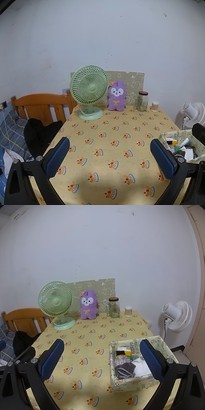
Range to the wooden bed headboard at (x=42, y=107) (mm)? Answer in a sentence.
=> The wooden bed headboard at (x=42, y=107) sits about 845 mm away.
Range to the small white cylindrical tub at (x=154, y=106) (mm)? Answer in a sentence.
=> The small white cylindrical tub at (x=154, y=106) sits about 663 mm away.
Range to the purple plush toy at (x=117, y=96) (mm)? Answer in a sentence.
=> The purple plush toy at (x=117, y=96) sits about 680 mm away.
Range to the mint-green plastic desk fan at (x=88, y=93) (mm)? Answer in a sentence.
=> The mint-green plastic desk fan at (x=88, y=93) sits about 494 mm away.
Range to the spot at pixel (x=164, y=107) (mm)? Answer in a sentence.
=> The spot at pixel (x=164, y=107) sits about 774 mm away.
Range to the spot at pixel (x=147, y=31) (mm)? Answer in a sentence.
=> The spot at pixel (x=147, y=31) sits about 568 mm away.
How far into the scene is the spot at pixel (x=186, y=137), counting from the camera (mm)? Answer in a sentence.
=> It's 282 mm away.
